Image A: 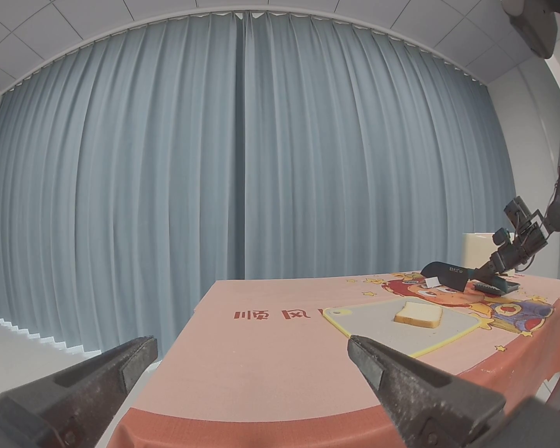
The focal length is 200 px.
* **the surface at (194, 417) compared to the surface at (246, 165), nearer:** the surface at (194, 417)
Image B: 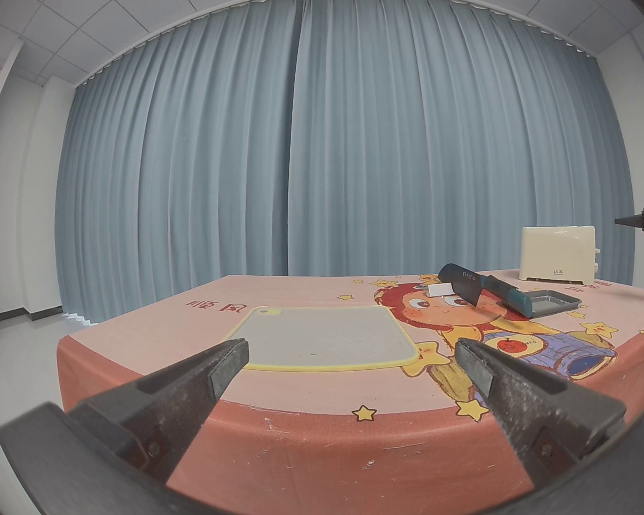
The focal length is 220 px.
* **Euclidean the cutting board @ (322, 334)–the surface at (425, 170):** 114.7 centimetres
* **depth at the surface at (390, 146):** 110.4 centimetres
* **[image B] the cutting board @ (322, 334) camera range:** 31.4 centimetres
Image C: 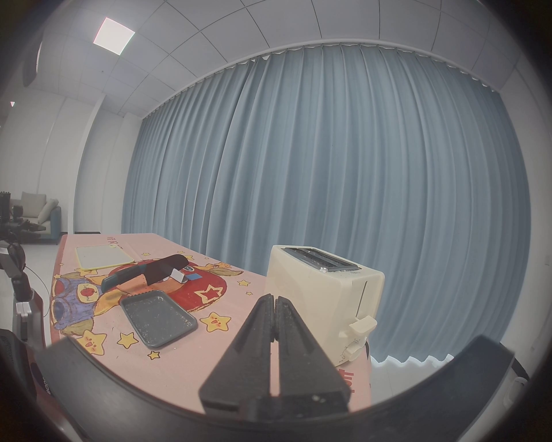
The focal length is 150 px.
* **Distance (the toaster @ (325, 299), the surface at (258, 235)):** 95.1 centimetres
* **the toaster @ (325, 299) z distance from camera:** 17.1 centimetres
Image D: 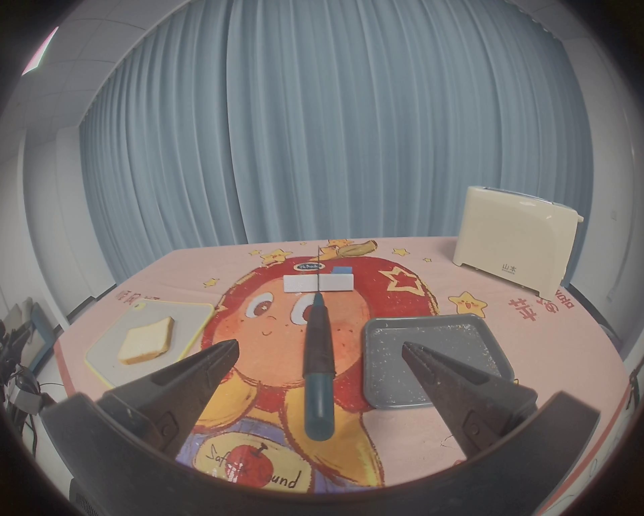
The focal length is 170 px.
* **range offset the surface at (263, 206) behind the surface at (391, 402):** 88.0 centimetres
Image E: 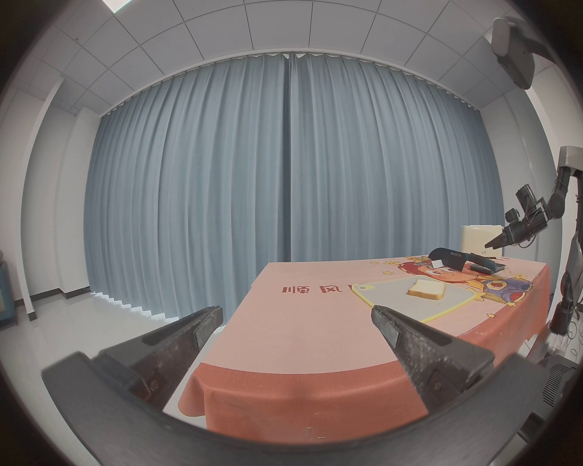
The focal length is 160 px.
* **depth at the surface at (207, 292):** 121.6 centimetres
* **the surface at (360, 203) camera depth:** 117.8 centimetres
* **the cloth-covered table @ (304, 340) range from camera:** 18.7 centimetres
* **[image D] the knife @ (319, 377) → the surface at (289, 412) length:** 6.3 centimetres
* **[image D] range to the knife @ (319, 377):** 10.7 centimetres
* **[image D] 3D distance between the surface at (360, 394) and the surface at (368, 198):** 90.6 centimetres
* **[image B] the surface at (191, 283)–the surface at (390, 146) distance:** 151.1 centimetres
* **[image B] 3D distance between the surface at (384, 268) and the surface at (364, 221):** 28.4 centimetres
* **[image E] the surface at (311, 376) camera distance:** 12.6 centimetres
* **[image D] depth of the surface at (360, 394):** 13.3 centimetres
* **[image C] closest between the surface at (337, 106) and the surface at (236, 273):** the surface at (236, 273)
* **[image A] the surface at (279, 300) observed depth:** 45.4 centimetres
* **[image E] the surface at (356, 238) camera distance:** 118.7 centimetres
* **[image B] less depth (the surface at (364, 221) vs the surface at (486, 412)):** the surface at (486, 412)
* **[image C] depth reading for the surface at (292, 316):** 7.1 centimetres
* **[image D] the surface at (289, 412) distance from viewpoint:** 12.2 centimetres
